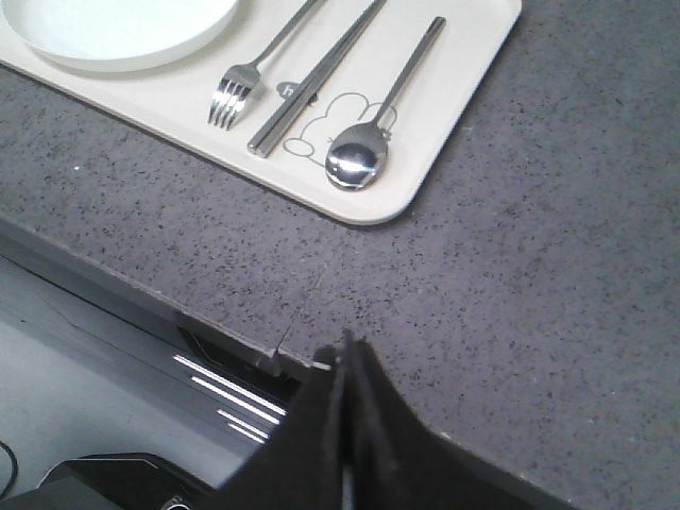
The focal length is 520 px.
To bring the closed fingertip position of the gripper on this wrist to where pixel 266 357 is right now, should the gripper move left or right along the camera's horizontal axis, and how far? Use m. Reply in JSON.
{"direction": "left", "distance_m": 0.041}

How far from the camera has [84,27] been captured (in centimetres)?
40.2

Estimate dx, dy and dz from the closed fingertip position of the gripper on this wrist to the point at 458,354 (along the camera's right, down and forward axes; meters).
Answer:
(0.062, 0.028, 0.164)

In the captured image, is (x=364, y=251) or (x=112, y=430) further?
(x=112, y=430)

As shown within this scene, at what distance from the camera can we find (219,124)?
1.173 feet

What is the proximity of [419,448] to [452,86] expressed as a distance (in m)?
0.346

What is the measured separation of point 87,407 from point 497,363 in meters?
1.032

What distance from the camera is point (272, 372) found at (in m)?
0.294

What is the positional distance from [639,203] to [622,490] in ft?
0.567

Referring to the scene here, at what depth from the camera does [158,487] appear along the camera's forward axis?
0.916 meters

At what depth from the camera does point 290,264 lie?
0.307 metres

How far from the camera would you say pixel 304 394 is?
90mm

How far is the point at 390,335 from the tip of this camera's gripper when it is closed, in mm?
171

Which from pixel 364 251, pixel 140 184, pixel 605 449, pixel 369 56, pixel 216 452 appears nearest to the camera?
pixel 605 449

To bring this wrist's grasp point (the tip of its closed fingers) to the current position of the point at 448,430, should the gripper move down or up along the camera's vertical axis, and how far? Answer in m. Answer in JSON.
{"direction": "down", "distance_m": 0.061}

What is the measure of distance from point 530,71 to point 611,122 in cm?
6.9

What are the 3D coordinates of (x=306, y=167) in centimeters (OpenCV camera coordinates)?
(-2.0, -4.9, 34.2)

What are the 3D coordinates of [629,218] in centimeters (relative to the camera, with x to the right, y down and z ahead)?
(18.0, -1.5, 32.4)

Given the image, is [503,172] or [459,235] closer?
[459,235]

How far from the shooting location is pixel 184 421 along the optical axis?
1062 millimetres

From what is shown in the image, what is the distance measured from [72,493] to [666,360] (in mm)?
831

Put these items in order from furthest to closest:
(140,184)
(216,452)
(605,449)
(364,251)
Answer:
1. (216,452)
2. (140,184)
3. (364,251)
4. (605,449)

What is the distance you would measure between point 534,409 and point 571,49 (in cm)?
28.1

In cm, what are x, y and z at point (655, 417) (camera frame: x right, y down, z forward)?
(16.0, 8.7, 26.4)

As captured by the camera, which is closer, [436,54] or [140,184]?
[140,184]

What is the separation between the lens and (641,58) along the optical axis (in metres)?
0.400

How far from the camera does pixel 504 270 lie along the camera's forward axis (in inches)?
12.04
